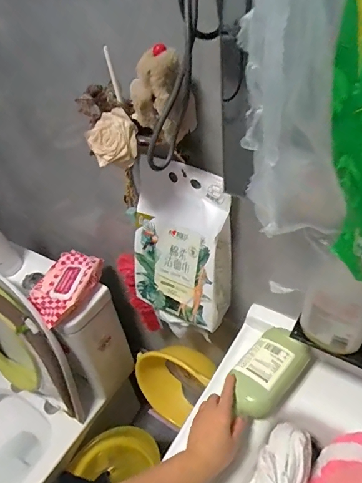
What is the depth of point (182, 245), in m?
0.65
